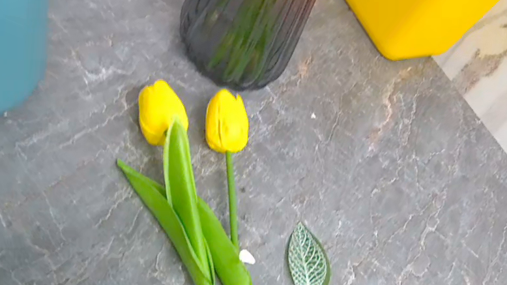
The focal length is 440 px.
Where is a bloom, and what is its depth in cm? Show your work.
Pixel: (224, 116)
Endpoints: (227, 90), (227, 152)
Size in pixels = 152 − 90 = 62 px
Physical size ≈ 4.4 cm
Depth = focal length × physical size / size in pixels = 440 × 4.4 / 62 = 31.2 cm
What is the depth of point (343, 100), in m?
0.464
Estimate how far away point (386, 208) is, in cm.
41.0
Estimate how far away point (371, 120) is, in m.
0.468
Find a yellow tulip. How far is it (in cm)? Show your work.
Pixel: (163, 111)
Endpoints: (139, 124), (181, 101)
Size in pixels = √((181 − 139)² + (124 − 101)²) = 48 px
Physical size ≈ 3.2 cm
Depth = focal length × physical size / size in pixels = 440 × 3.2 / 48 = 29.3 cm
